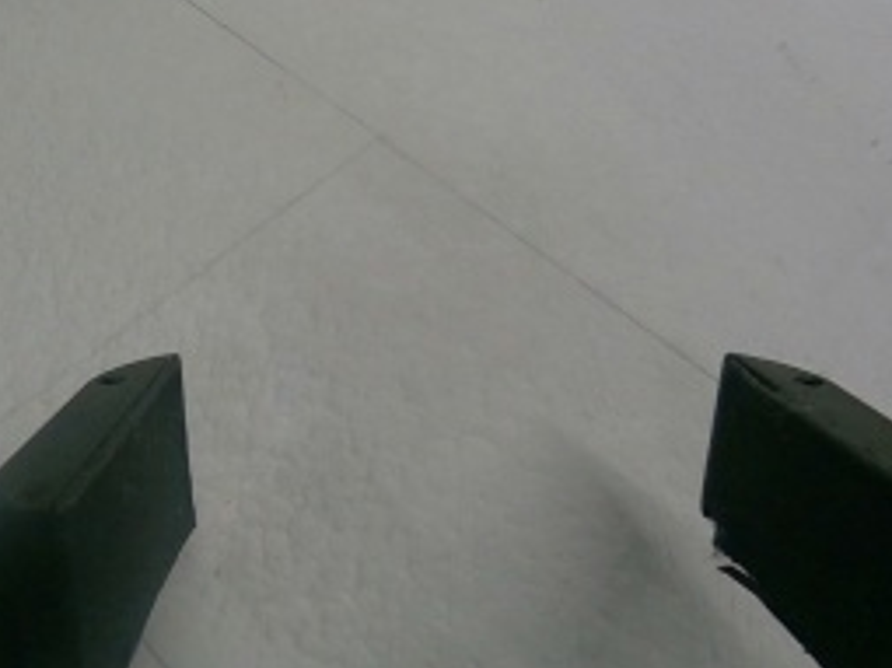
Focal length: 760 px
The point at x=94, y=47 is 0 mm above the work surface.
